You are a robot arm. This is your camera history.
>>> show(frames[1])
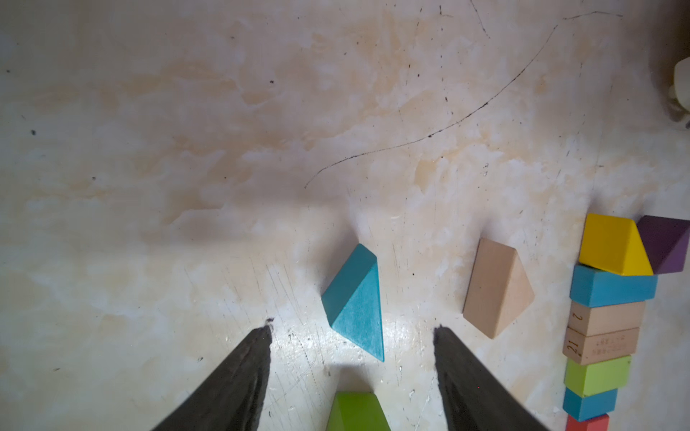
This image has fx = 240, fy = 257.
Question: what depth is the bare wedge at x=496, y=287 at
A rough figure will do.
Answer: 159 mm

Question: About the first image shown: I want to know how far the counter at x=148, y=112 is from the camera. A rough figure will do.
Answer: 112 mm

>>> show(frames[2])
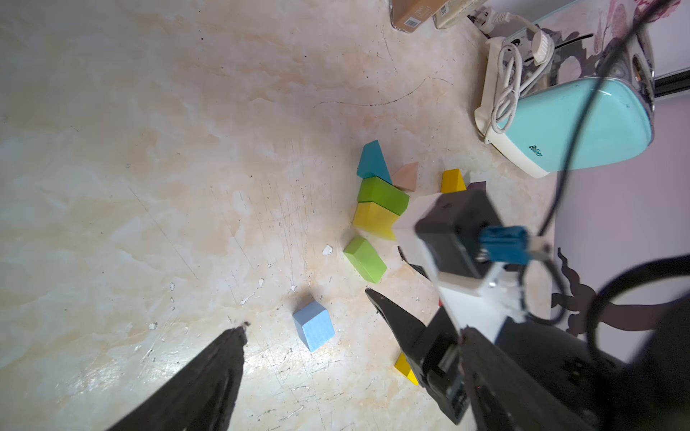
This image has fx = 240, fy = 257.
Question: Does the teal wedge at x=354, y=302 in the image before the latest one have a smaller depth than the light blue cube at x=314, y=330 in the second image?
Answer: Yes

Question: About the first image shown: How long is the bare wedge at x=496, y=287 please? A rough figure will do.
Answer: 58 mm

